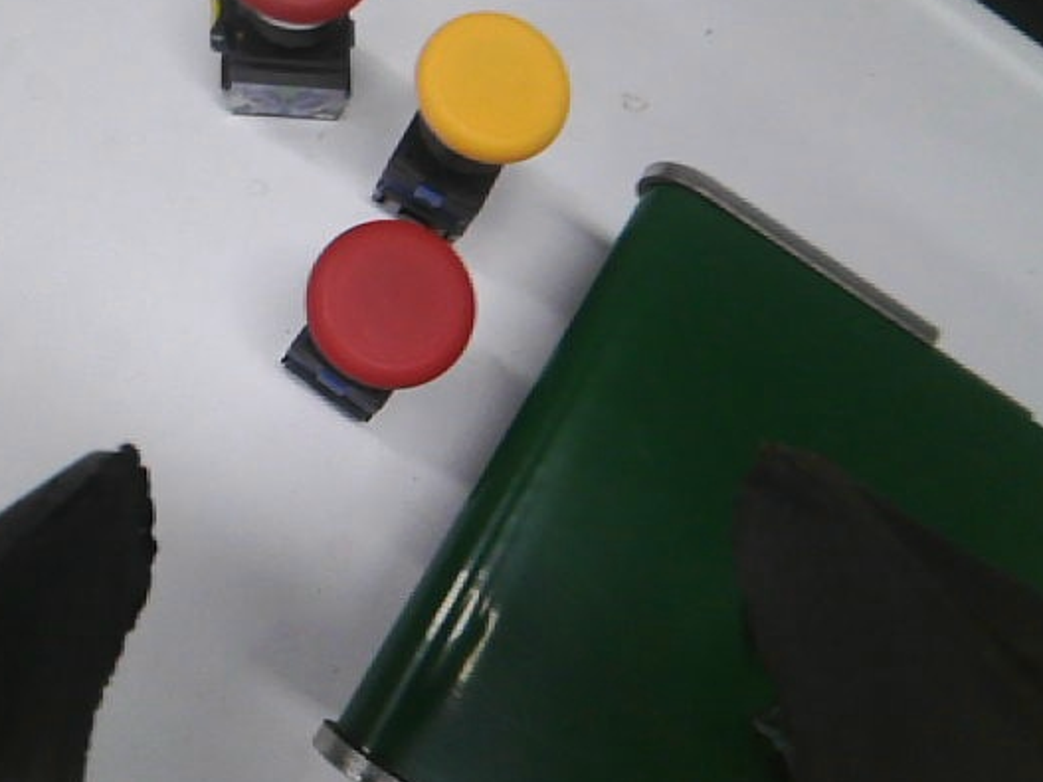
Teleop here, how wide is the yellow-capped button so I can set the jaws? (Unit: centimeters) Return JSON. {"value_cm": 3.6}
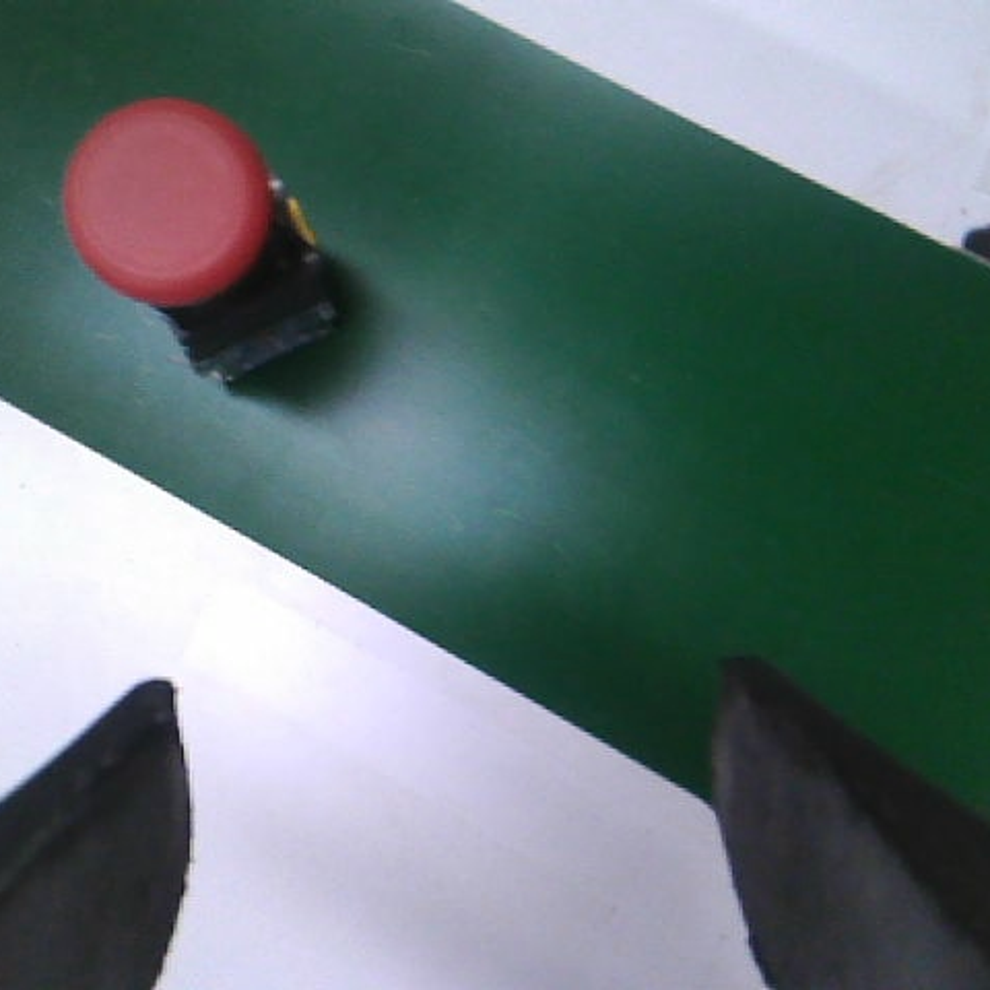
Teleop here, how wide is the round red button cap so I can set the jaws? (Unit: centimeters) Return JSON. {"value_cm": 3.6}
